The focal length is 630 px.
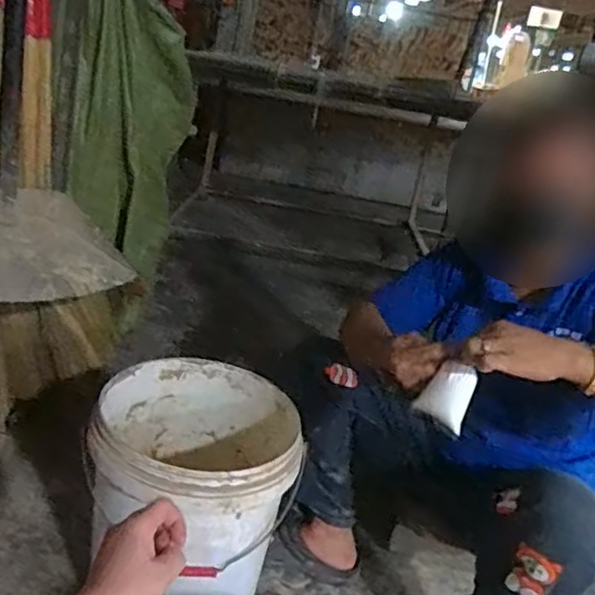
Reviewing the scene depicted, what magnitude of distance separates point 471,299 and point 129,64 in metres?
1.057

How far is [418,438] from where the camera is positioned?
3.754 ft

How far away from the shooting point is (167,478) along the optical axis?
81.1 cm

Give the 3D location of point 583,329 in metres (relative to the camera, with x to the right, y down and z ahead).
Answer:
(0.407, 0.045, 0.950)

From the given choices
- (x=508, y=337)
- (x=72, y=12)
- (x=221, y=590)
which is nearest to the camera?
(x=508, y=337)

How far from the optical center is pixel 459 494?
1107 millimetres

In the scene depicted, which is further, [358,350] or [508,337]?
[358,350]

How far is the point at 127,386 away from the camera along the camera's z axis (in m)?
0.988

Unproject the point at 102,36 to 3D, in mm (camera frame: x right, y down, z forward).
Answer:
(-474, -634, 1483)

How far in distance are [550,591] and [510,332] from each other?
346 millimetres

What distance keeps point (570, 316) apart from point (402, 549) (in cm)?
56.9

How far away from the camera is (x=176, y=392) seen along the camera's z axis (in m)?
1.080

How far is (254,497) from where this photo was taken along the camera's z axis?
33.67 inches

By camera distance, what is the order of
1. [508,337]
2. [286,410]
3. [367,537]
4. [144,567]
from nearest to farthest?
1. [144,567]
2. [508,337]
3. [286,410]
4. [367,537]

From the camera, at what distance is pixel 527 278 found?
3.356 ft

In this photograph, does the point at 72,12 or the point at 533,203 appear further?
the point at 72,12

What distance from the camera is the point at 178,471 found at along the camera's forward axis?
0.819 meters

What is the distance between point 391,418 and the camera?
1.161 m

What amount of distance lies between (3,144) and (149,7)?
621 mm

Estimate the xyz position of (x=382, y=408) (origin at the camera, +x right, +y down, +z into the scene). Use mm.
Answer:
(151, 197, 1167)

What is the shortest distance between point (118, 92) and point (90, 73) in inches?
3.47

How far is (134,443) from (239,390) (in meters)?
0.202

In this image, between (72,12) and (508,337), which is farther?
(72,12)
